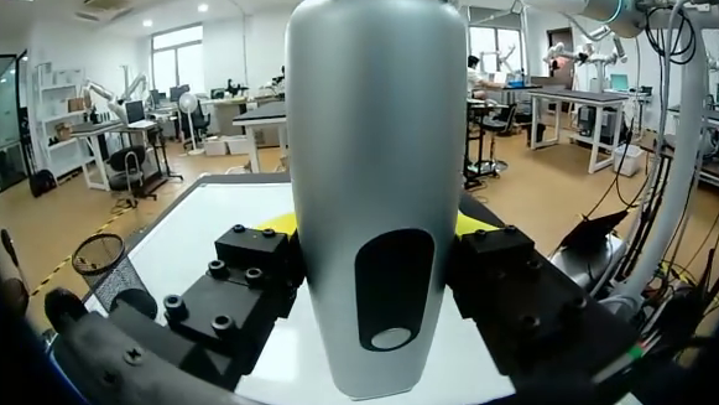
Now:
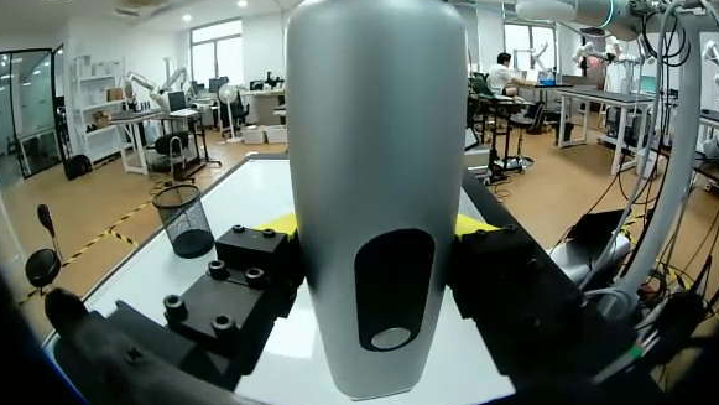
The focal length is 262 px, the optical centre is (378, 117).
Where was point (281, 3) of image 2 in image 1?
[243, 7]
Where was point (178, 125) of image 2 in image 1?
[138, 138]
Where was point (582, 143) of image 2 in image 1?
[555, 143]
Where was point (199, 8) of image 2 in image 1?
[160, 12]
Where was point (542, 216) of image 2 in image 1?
[524, 221]
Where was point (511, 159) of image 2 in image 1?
[484, 163]
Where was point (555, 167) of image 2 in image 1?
[529, 169]
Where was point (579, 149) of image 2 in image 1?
[553, 149]
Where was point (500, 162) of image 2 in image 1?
[473, 168]
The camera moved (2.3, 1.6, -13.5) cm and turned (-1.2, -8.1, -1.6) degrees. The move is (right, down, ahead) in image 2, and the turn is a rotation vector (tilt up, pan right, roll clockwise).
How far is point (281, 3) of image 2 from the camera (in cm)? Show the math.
In image 1: (243, 7)
Lens distortion: too large to triangulate
Estimated depth ≈ 464.9 cm
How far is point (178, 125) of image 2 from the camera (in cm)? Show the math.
In image 1: (138, 138)
Lens distortion: too large to triangulate
Estimated depth ≈ 262.3 cm
